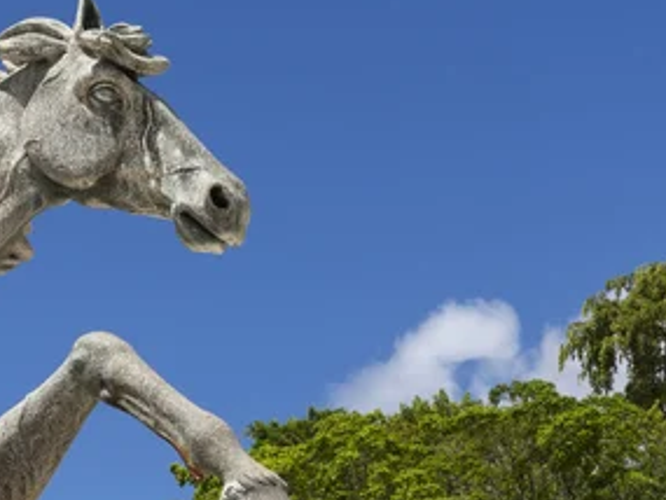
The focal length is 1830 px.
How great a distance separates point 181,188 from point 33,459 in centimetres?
87

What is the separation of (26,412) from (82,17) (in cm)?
123

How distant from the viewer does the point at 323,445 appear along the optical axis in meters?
28.7

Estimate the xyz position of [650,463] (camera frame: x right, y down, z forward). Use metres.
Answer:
(4.92, 3.32, 28.85)

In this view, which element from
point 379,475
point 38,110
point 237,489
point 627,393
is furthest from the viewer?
point 627,393

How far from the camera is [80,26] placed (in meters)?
5.25

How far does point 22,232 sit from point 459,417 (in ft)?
79.9

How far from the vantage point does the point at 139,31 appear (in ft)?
17.0

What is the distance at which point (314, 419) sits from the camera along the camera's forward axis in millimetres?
31137

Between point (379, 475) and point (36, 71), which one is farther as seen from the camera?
point (379, 475)

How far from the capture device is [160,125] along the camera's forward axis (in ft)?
17.0

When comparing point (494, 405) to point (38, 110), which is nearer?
point (38, 110)

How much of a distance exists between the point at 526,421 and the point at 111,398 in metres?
24.4

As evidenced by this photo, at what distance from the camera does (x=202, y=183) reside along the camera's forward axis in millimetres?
5049

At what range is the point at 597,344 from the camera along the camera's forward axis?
38.7 meters

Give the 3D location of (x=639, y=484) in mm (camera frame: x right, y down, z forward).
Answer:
(4618, 3553, 28074)

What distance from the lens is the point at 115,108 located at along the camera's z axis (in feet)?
16.9

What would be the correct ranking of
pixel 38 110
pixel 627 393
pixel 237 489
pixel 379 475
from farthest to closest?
pixel 627 393, pixel 379 475, pixel 38 110, pixel 237 489

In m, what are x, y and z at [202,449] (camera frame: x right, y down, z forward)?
(-0.32, 0.49, 4.43)

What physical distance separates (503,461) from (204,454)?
2471 cm

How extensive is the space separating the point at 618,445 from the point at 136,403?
80.8ft

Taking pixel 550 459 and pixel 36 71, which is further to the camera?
pixel 550 459

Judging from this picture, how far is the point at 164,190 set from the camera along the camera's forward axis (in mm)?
5108
